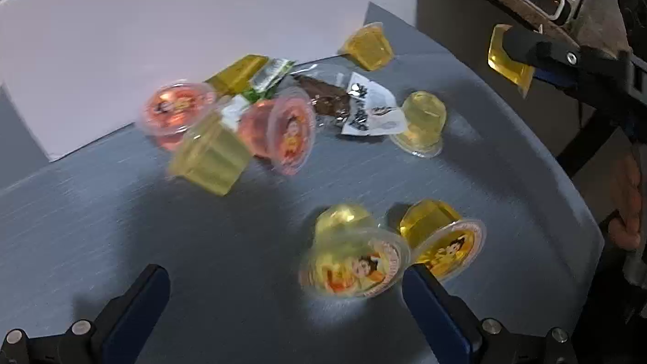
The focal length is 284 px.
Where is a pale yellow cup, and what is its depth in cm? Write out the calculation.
Location: (211, 158)
Opposite edges: (192, 183), (231, 130)
Size in pixels = sqrt((231 - 192)**2 + (183 - 130)**2) = 66 px
True size ~ 3.2 cm
Distance = focal length * true size / size in pixels = 284 * 3.2 / 66 = 13.8 cm
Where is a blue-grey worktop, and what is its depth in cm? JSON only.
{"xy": [248, 303], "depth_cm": 11.8}
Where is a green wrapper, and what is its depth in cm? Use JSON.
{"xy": [271, 75], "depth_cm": 16.6}
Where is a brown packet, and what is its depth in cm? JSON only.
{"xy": [325, 98], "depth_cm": 18.1}
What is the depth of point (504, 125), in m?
0.23
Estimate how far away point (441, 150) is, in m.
0.19
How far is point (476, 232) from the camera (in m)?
0.12
